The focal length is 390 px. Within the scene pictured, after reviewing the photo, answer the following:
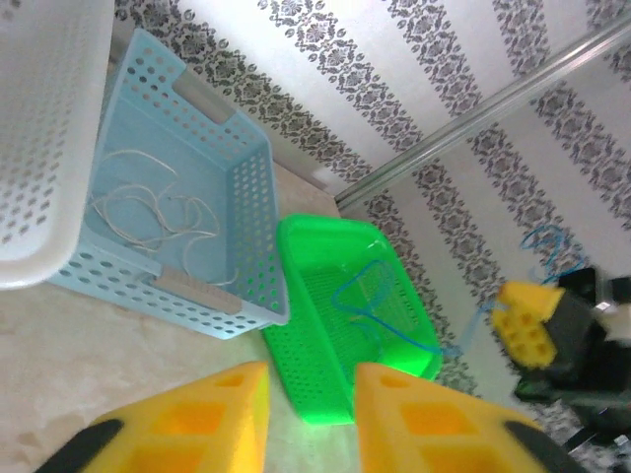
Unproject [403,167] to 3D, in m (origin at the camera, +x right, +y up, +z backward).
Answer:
(0.215, 0.165, -0.879)

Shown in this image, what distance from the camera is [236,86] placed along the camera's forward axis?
0.61m

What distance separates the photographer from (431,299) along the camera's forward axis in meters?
0.80

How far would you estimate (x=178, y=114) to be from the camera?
0.49m

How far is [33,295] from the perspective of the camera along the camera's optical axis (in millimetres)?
279

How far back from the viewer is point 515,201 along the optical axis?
2.454 feet

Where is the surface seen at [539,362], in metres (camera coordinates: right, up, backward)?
(0.173, -0.092, -0.288)

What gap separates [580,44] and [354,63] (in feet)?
1.46

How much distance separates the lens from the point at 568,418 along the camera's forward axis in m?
0.62

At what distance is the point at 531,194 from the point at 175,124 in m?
0.65

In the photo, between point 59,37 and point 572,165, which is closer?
point 59,37

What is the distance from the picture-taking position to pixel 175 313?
0.35 metres

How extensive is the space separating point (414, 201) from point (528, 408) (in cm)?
45.4

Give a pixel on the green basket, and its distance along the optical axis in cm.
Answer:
[315,378], 40.4 cm

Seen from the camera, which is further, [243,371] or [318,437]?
[318,437]

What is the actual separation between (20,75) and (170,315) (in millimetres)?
244

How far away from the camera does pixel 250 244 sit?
456 mm

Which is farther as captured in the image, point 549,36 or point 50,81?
point 549,36
